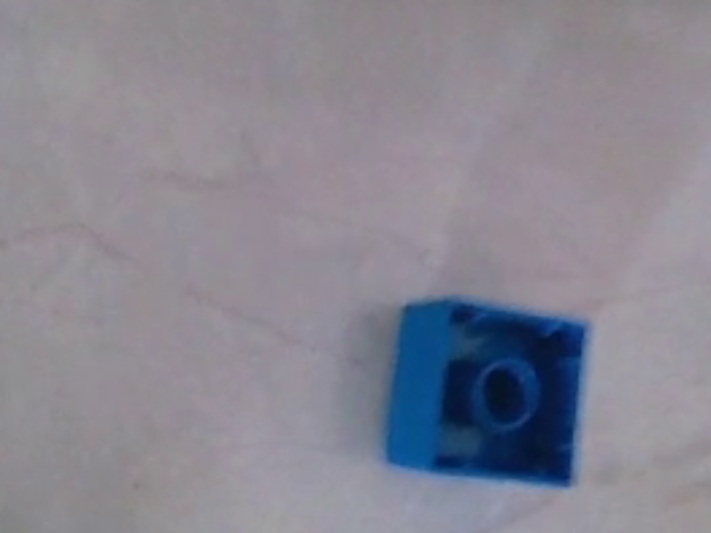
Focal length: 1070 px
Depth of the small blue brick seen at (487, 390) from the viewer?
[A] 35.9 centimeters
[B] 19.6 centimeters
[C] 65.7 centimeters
B
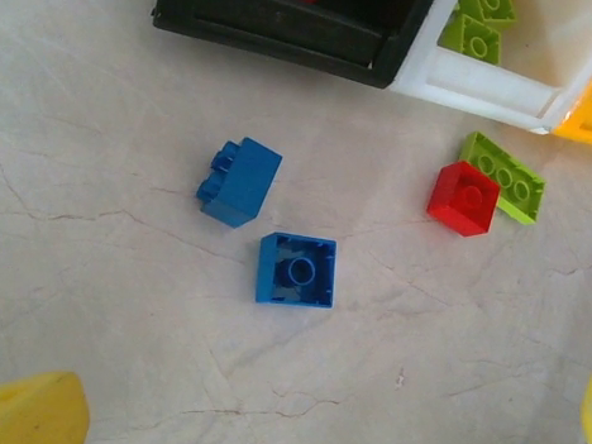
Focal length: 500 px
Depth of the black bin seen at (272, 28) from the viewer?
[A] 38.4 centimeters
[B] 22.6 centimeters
B
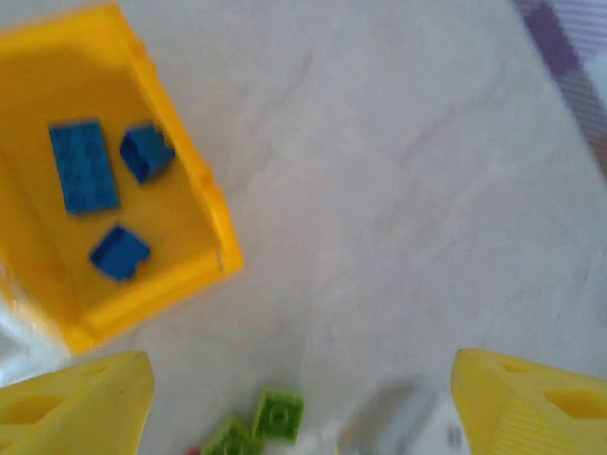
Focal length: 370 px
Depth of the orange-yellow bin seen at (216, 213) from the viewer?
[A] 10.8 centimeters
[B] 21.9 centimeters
B
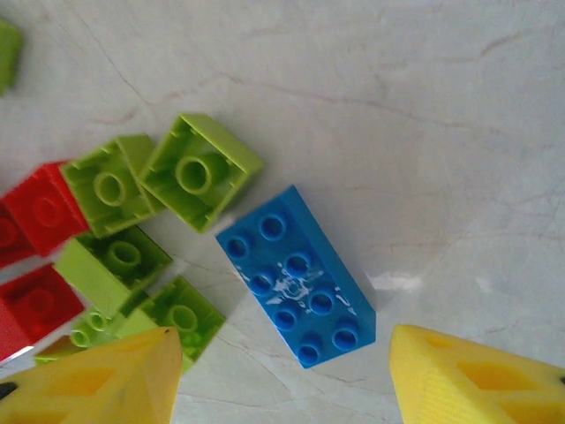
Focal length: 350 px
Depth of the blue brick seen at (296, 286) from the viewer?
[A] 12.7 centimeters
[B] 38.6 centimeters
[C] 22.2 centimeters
A
